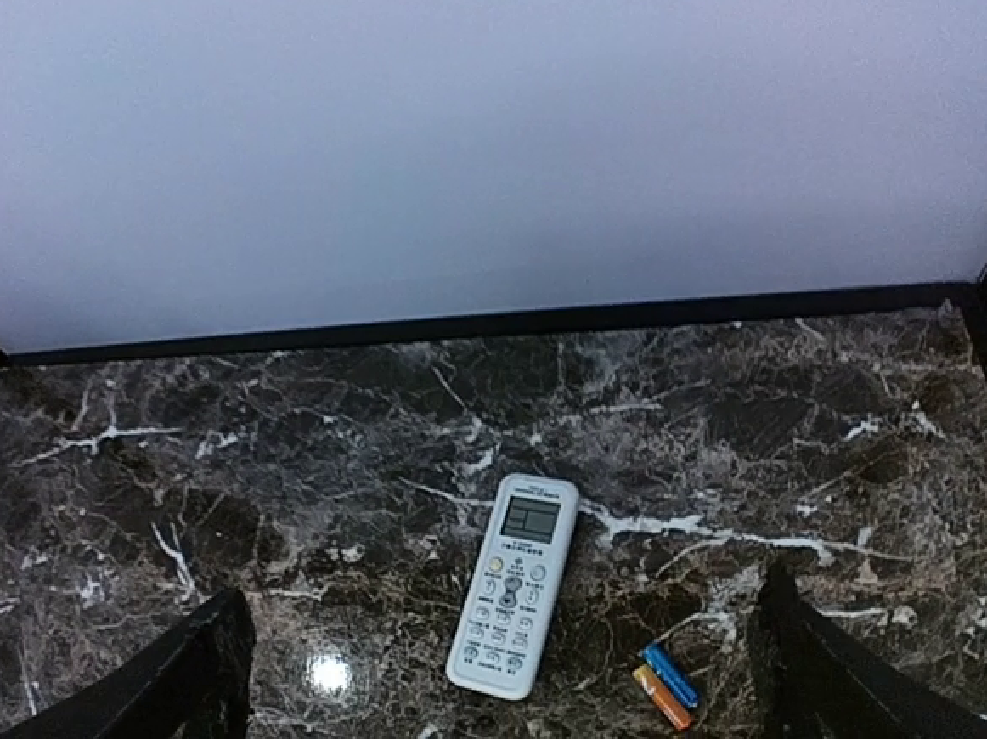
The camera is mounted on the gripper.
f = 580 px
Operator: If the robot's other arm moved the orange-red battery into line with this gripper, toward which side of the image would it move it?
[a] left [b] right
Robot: [a] left
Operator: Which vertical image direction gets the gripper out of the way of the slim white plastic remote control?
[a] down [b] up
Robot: [b] up
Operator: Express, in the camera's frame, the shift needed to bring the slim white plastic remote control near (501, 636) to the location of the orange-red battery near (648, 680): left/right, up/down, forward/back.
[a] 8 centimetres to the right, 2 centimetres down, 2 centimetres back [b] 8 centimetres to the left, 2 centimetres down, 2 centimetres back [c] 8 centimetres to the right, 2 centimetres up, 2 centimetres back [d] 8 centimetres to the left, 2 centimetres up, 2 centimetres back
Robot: [a] 8 centimetres to the right, 2 centimetres down, 2 centimetres back
